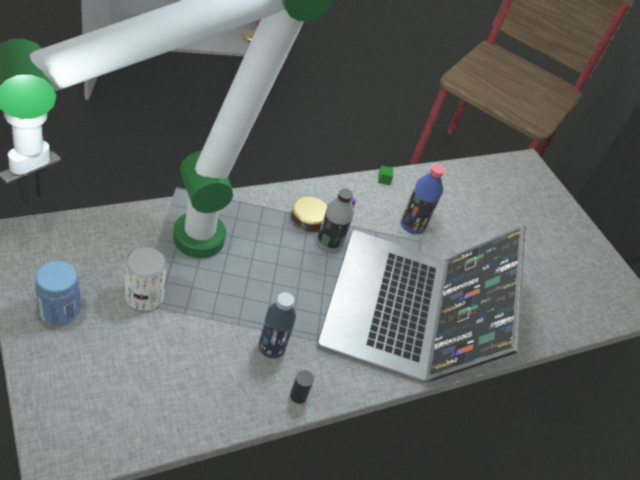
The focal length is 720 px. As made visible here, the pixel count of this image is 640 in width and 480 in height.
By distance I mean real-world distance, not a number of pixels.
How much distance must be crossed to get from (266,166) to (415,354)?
147.9cm

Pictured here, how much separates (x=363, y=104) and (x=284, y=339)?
2004 millimetres

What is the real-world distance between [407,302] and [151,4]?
7.433ft

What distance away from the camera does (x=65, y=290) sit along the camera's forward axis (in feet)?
4.159

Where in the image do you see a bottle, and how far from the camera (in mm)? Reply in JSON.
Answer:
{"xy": [336, 222], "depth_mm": 1524}

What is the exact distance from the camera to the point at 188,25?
3.617ft

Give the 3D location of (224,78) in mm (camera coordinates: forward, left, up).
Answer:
(3084, 408, 690)

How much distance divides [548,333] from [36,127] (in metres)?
1.108

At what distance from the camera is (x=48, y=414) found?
3.992 feet

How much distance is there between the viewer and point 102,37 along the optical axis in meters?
1.088

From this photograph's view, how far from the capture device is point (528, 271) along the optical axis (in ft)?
5.538

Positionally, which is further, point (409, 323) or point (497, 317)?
point (409, 323)

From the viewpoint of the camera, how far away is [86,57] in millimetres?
1086

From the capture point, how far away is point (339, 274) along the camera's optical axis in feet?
5.058

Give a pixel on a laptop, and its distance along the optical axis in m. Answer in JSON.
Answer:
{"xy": [426, 306], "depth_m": 1.532}

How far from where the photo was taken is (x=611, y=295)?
169.3 centimetres

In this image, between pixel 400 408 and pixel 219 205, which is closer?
pixel 219 205

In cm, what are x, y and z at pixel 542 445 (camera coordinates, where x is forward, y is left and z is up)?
(220.1, -67.8, -62.7)

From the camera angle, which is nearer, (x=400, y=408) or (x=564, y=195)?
(x=564, y=195)
